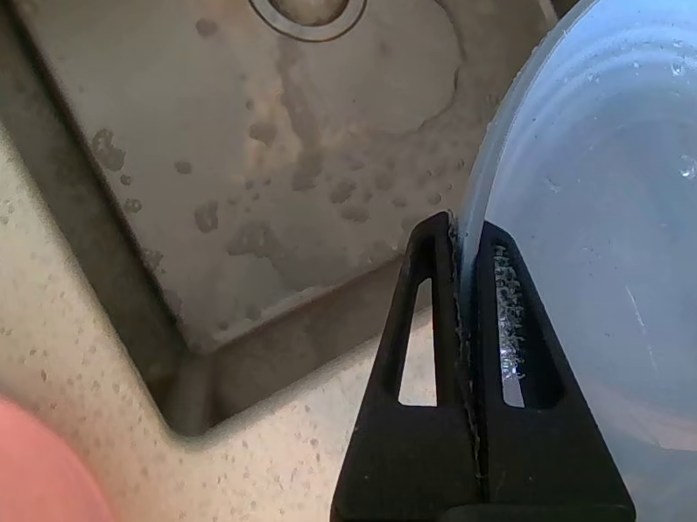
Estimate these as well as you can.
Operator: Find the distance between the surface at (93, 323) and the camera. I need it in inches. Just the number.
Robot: 10.7
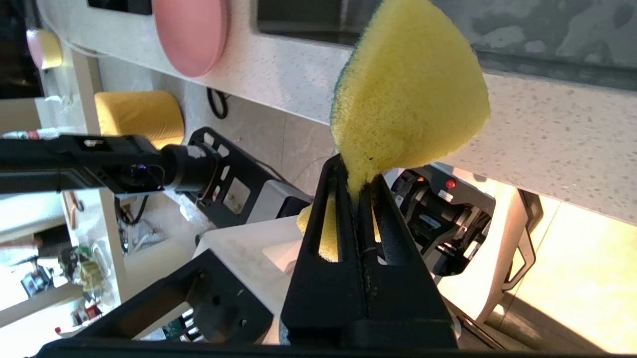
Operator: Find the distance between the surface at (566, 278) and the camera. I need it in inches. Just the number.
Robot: 41.4
